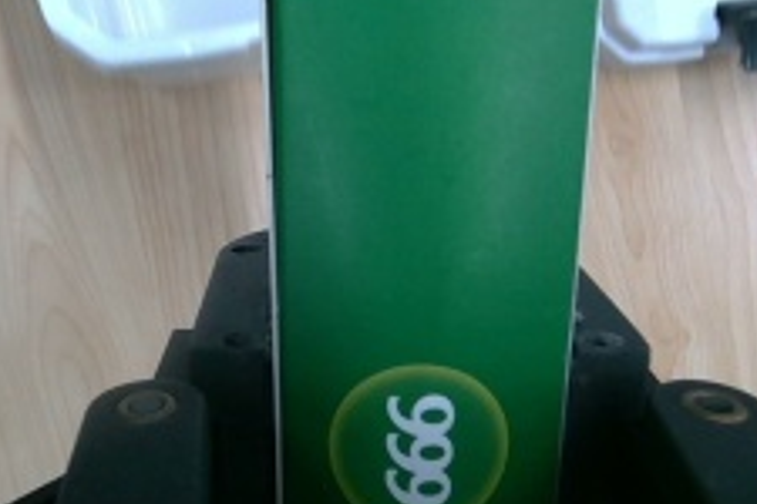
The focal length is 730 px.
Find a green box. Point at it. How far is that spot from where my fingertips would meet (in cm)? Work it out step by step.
Where the fingertips would meet: pixel (386, 294), depth ≈ 11.2 cm
Green box: pixel (432, 1), depth ≈ 6.3 cm
Forward = object depth − fingertip depth = 6.3 − 11.2 = -4.9 cm
Right of the fingertips ≈ 0.0 cm
Down from the fingertips ≈ -2.8 cm
Total distance = √(forward² + right² + down²) = √((-4.9)² + 0.0² + (-2.8)²) = 5.6 cm
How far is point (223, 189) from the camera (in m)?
0.332
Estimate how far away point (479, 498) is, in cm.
7.5
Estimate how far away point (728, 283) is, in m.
0.378
